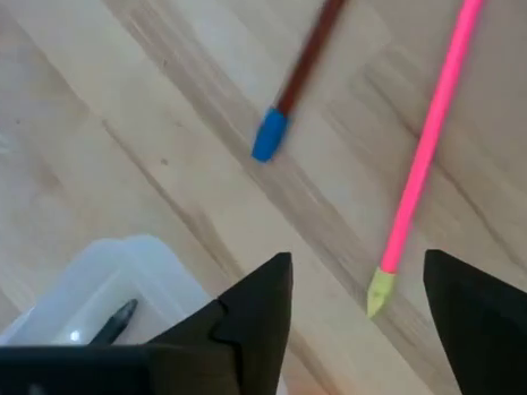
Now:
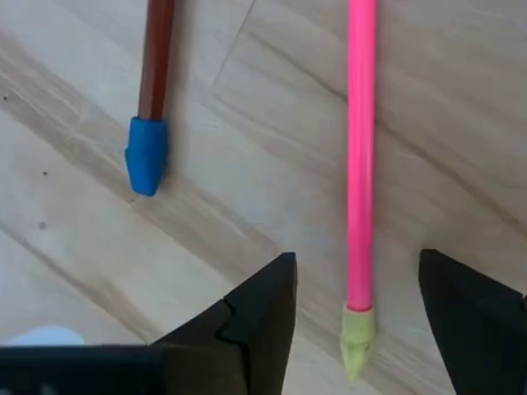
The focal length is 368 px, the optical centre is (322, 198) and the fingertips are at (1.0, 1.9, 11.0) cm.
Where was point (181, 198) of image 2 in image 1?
[281, 169]
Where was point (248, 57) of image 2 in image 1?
[359, 90]
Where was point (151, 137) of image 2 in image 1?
[279, 123]
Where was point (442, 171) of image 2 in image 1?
[464, 198]
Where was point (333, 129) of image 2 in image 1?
[401, 152]
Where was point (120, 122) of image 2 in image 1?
[254, 106]
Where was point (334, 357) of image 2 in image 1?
[356, 300]
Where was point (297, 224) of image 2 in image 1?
[359, 206]
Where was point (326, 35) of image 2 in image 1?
[414, 92]
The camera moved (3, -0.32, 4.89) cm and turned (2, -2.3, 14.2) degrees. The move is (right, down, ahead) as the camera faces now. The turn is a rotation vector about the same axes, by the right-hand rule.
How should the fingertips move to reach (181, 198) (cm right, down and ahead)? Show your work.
Same point in image 1: (281, 169)
Lens distortion: small
With the camera's turn undone = (281, 169) rotated by (-2, 2.3, -14.2) degrees = (292, 191)
Parallax in x = 292 - 181 = 111 px
Pixels from centre = 292 - 322 = -30 px
Depth = (focal length × move right - pixels from centre × move ahead) / parallax = (368 × 3 - (-30) × 4.89) / 111 = (1104 - (-146.7)) / 111 = 1250.7 / 111 = 11.3 cm
Right of the camera = (x - centre x) × depth / focal length = (181 - 322) × 11.3 / 368 = -4.3 cm
Down from the camera = (y - centre y) × depth / focal length = (198 - 198) × 11.3 / 368 = 0.0 cm
Offset = (right, down, depth) - fingertips = (-4.3, 0.0, 11.3) - (1.0, 1.9, 11.0) = (-5.3, -1.9, 0.3) cm
Between the fingers? no
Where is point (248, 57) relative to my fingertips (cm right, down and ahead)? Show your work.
Same point in image 1: (359, 90)
Lens distortion: small
With the camera's turn undone = (359, 90) rotated by (-2, 2.3, -14.2) degrees = (347, 96)
Parallax in x = 347 - 248 = 99 px
Pixels from centre = 347 - 322 = 25 px
Depth = (focal length × move right - pixels from centre × move ahead) / parallax = (368 × 3 - 25 × 4.89) / 99 = (1104 - 122.25) / 99 = 981.75 / 99 = 9.9 cm
Right of the camera = (x - centre x) × depth / focal length = (248 - 322) × 9.9 / 368 = -2.0 cm
Down from the camera = (y - centre y) × depth / focal length = (57 - 198) × 9.9 / 368 = -3.8 cm
Offset = (right, down, depth) - fingertips = (-2.0, -3.8, 9.9) - (1.0, 1.9, 11.0) = (-3.0, -5.7, -1.1) cm
Between the fingers? no
